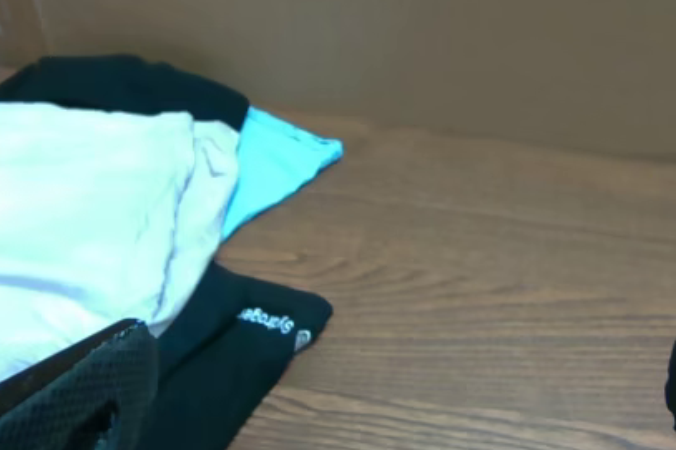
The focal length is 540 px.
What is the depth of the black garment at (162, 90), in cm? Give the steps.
Real span ≈ 25.2 cm
Edges: (10, 76), (246, 98)
Span in pixels = √((246 − 10)² + (98 − 76)²) = 237 px
Distance from the camera = focal length × real span / span in pixels = 540 × 25.2 / 237 = 57.4 cm
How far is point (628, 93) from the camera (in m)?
0.619
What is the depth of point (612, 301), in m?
0.438
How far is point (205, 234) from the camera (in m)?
0.401
